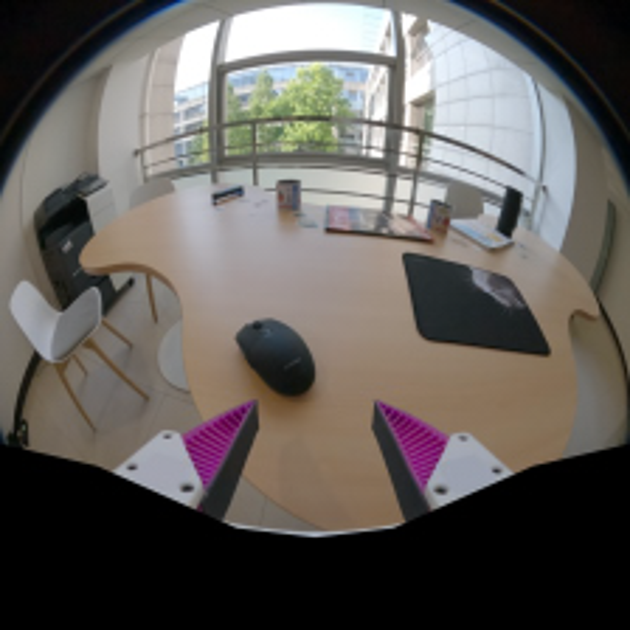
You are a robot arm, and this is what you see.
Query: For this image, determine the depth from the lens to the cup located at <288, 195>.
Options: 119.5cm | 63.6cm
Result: 63.6cm
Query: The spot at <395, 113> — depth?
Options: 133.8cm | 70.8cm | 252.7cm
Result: 133.8cm
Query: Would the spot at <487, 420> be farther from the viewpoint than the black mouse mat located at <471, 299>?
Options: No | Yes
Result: No
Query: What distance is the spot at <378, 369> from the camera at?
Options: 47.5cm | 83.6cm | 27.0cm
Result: 27.0cm
